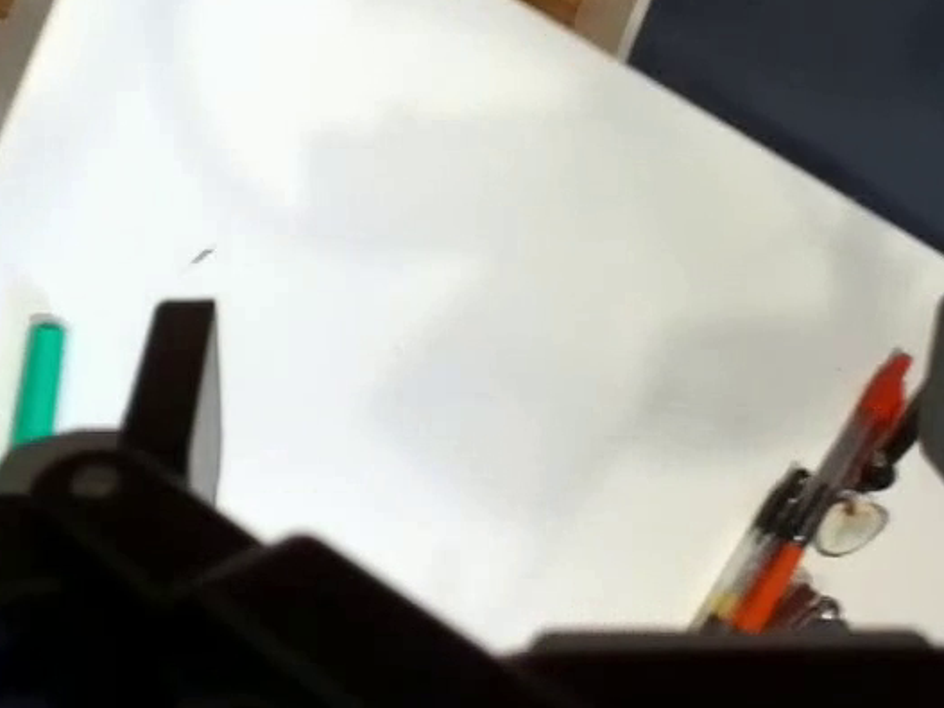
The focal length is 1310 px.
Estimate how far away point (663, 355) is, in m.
0.451
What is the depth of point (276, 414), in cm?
37.7
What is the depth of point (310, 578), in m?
0.094
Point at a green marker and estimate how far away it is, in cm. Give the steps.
Pixel: (42, 350)
Endpoints: (31, 439), (51, 317)
Apparent size = √((51 - 31)² + (439 - 317)²) = 124 px
Actual size ≈ 3.2 cm
Distance = focal length × actual size / apparent size = 1310 × 3.2 / 124 = 33.8 cm
